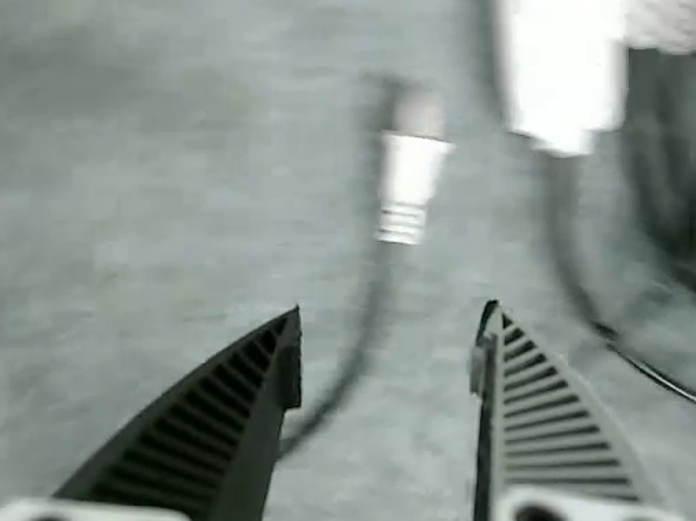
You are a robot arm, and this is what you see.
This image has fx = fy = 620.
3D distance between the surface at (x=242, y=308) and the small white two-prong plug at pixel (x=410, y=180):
7.9cm
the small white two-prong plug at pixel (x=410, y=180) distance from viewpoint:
22.2cm
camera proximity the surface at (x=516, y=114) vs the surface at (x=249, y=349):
The surface at (x=249, y=349)
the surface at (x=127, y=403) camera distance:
24.8cm
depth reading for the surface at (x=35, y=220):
23.7cm
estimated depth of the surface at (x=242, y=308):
23.6cm
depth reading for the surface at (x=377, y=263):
22.8cm
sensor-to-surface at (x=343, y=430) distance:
24.1cm
